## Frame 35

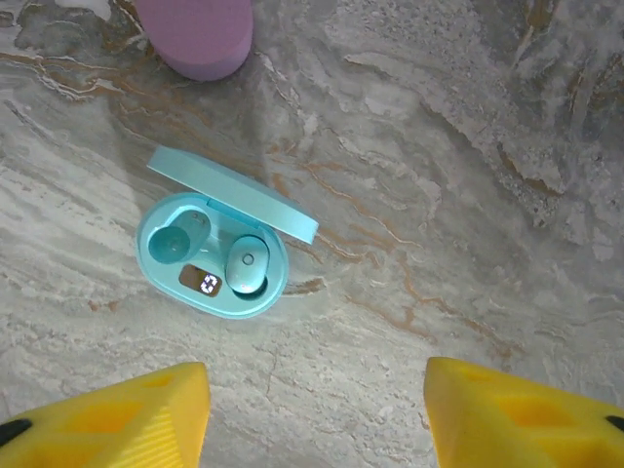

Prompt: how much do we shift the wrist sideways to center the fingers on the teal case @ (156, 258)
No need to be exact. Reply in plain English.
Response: Approximately 6 cm left.

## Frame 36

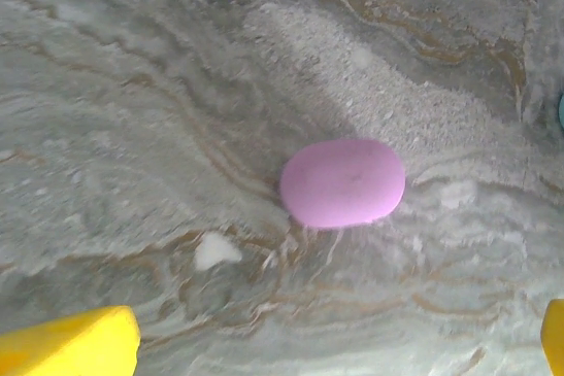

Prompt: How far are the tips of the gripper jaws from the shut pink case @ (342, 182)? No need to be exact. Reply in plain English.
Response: Estimated at 10 cm.

